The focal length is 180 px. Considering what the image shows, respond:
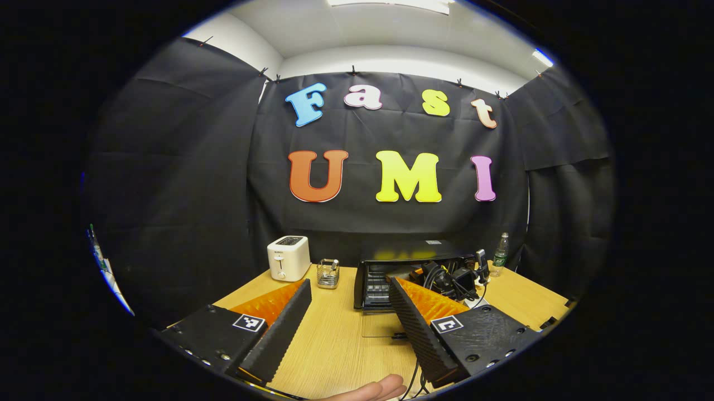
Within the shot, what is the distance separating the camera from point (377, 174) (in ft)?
2.770

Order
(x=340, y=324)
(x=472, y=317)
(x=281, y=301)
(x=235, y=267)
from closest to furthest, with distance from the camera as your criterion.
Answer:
(x=472, y=317) < (x=281, y=301) < (x=340, y=324) < (x=235, y=267)

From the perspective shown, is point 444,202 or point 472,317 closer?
point 472,317

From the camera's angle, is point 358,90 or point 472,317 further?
point 358,90

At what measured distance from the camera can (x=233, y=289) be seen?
0.657 m

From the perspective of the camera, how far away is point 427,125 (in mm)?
847

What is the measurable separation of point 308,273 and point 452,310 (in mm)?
671

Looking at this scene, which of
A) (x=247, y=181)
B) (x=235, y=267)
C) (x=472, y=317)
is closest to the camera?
(x=472, y=317)

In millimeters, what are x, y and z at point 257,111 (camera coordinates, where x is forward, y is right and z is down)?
(823, -585, -637)

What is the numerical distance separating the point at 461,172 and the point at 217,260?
131.4 cm

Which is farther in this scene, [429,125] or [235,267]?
[429,125]

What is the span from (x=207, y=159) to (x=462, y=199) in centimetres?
124.3

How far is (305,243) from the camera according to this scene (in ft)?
2.232

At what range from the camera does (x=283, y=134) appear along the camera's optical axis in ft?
2.796

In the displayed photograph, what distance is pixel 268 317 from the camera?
0.078m

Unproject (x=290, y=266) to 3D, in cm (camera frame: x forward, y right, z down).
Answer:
(55.9, -22.0, 24.7)

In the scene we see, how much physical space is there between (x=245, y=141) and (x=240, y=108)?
22.7cm

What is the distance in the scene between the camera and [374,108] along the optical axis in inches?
33.77

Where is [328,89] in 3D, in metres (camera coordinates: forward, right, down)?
(0.853, -0.155, -0.784)

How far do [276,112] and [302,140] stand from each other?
30.0 centimetres

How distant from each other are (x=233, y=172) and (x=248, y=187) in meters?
0.145

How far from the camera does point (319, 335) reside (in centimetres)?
30.1

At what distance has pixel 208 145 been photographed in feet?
1.829
